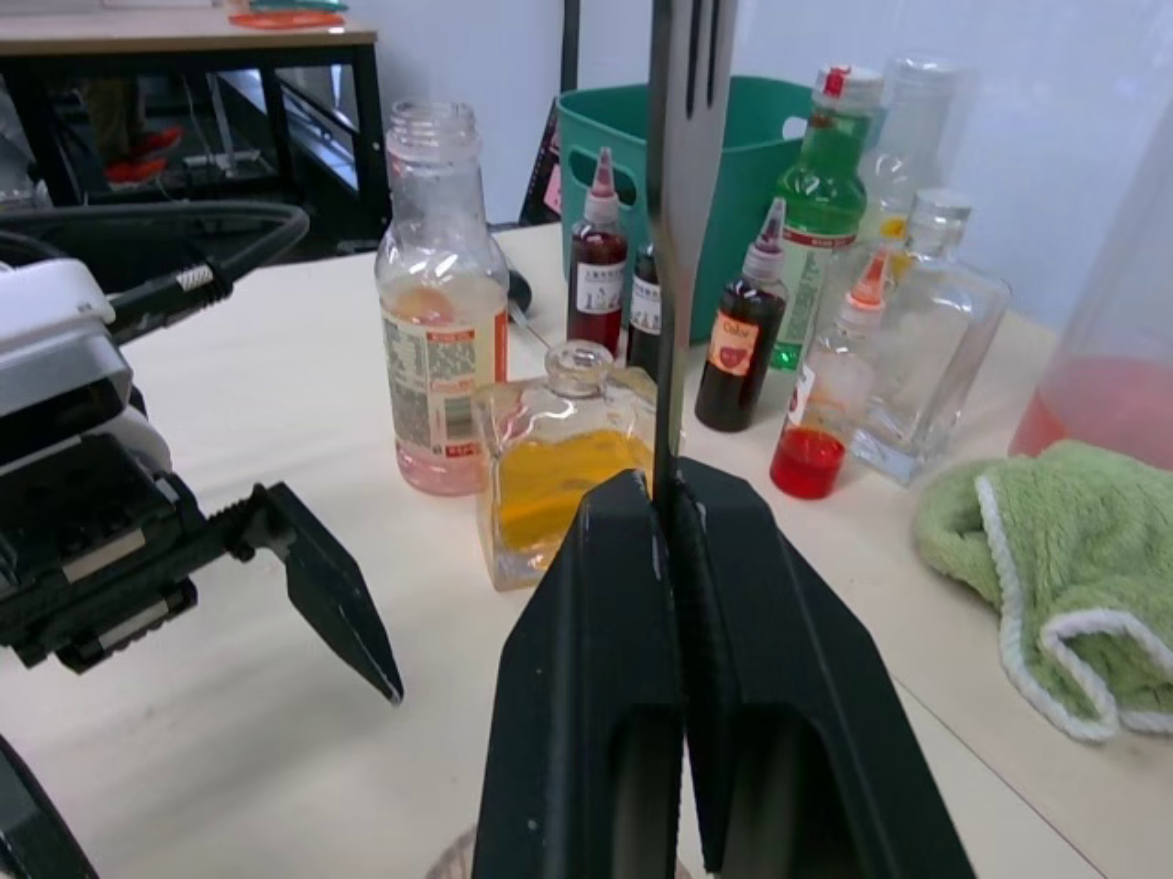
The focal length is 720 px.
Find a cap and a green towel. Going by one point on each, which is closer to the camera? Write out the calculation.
Cap: at (845, 86), depth ≈ 41.6 cm
Green towel: at (1056, 535), depth ≈ 31.5 cm
Compare the depths: 31.5 < 41.6
Closer: green towel
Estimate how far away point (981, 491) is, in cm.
34.0
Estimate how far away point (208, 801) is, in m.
0.25
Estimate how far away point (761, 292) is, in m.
0.41
